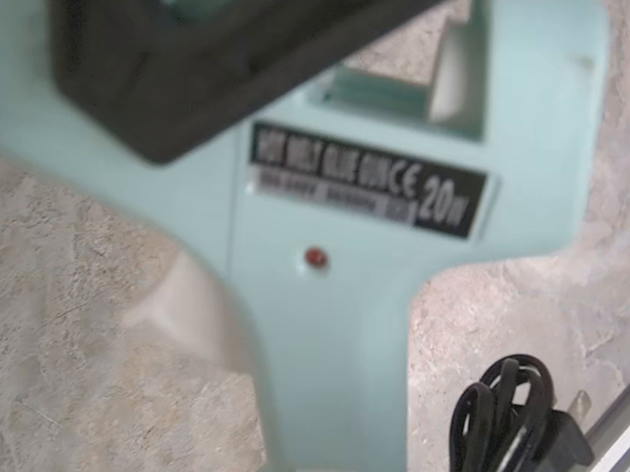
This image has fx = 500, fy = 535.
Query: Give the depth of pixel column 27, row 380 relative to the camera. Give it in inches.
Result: 10.4 in
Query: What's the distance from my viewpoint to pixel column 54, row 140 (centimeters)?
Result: 7.8 cm
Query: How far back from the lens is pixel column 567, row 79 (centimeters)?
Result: 6.5 cm
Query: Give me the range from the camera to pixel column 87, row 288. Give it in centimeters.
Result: 26.1 cm
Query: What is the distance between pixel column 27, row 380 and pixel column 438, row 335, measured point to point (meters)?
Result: 0.212 m
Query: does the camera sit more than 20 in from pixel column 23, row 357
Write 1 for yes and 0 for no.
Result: 0
